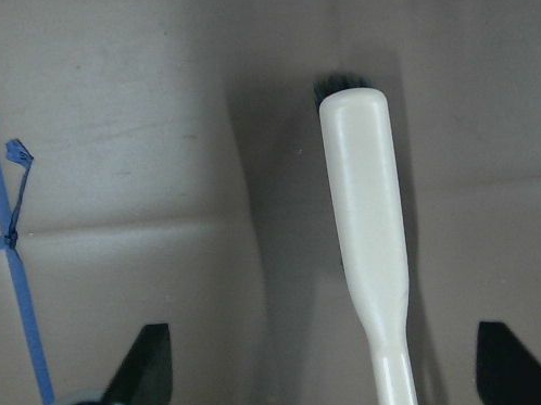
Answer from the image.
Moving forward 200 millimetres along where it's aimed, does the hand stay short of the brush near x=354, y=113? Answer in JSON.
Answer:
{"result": false}
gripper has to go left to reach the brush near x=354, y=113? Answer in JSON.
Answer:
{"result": false}
